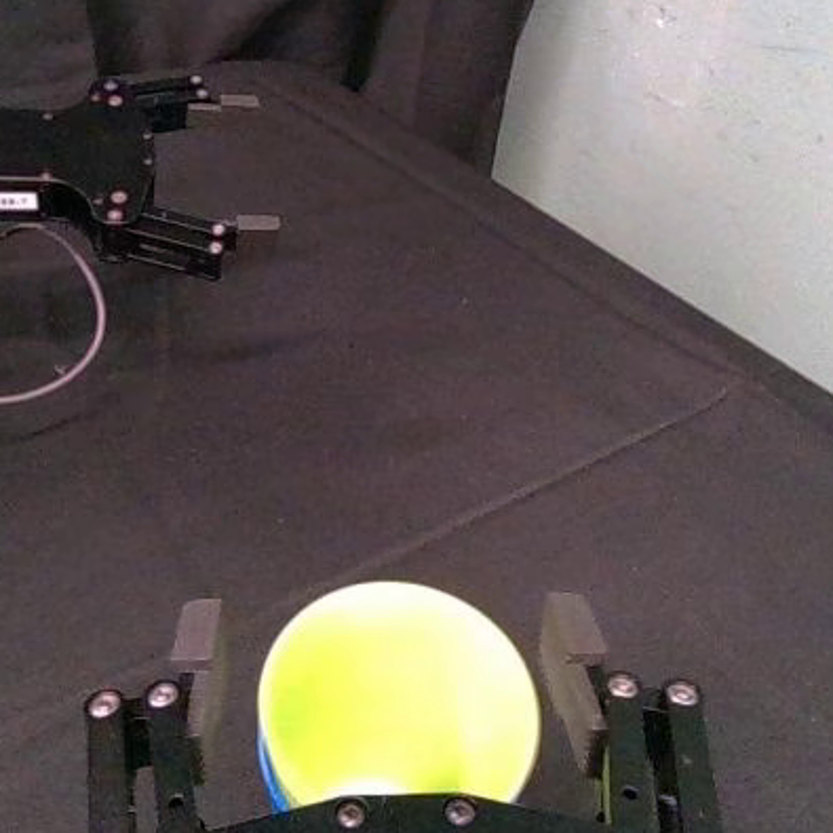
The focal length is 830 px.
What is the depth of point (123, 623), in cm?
31.3
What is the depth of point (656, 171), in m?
0.84
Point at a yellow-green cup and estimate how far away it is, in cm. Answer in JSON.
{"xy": [395, 692], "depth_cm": 21.9}
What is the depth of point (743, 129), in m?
0.74
